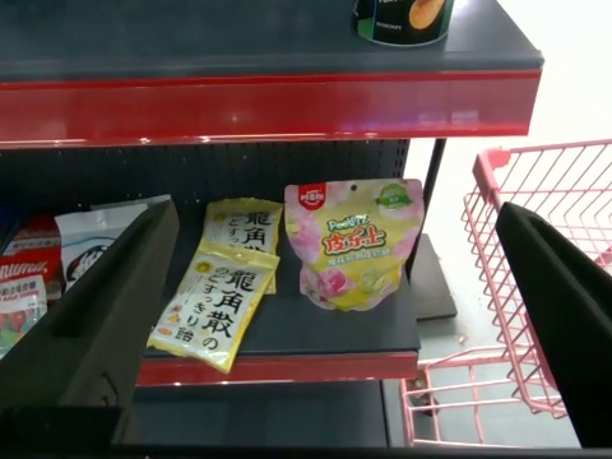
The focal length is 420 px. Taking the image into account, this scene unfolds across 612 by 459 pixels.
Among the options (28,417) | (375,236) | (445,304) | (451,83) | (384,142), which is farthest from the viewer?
(445,304)

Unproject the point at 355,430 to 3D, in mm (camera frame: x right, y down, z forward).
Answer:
(101, 419, 873)

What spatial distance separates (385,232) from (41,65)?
1.279ft

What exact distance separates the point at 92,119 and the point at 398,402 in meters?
0.858

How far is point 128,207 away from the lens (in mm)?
668

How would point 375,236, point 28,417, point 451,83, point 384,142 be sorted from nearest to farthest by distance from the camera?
1. point 28,417
2. point 451,83
3. point 375,236
4. point 384,142

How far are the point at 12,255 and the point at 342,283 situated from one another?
1.664 feet

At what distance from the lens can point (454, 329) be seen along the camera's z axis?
44.65 inches

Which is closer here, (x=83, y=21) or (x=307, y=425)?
(x=83, y=21)

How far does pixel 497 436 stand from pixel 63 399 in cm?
110.9

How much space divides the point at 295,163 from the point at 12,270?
1.498ft

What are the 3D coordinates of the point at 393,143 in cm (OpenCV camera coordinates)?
(13.7, -13.6, 66.3)

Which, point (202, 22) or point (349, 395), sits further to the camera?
point (349, 395)

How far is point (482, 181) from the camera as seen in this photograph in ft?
1.674

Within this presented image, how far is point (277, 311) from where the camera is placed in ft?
2.003

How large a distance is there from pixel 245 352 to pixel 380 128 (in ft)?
1.325

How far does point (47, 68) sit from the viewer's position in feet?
0.842

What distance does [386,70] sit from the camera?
0.829ft

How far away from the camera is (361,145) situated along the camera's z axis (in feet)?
2.182

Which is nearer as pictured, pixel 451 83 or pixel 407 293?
pixel 451 83

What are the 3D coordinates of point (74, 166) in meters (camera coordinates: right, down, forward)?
(-0.380, -0.104, 0.682)

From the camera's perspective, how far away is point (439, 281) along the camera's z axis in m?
1.226

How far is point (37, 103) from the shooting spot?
0.256 m
